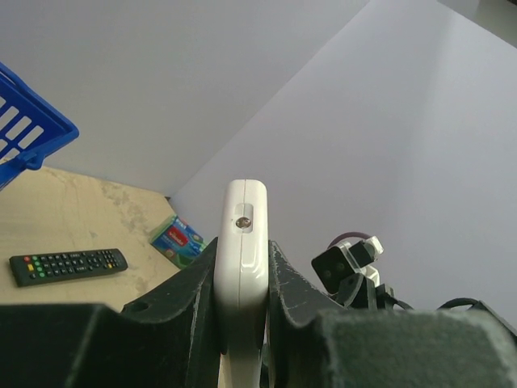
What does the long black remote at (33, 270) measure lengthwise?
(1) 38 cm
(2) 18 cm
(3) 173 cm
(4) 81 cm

(2)

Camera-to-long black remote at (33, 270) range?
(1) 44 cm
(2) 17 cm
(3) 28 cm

(1)

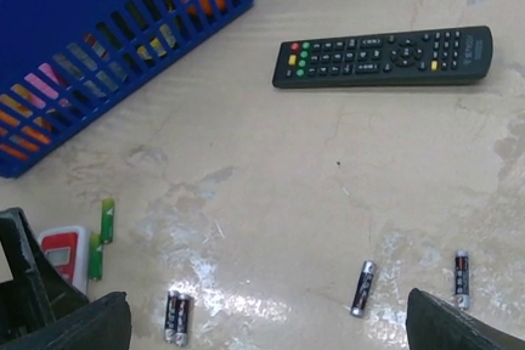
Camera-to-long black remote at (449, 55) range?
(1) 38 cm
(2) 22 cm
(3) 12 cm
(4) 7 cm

(1)

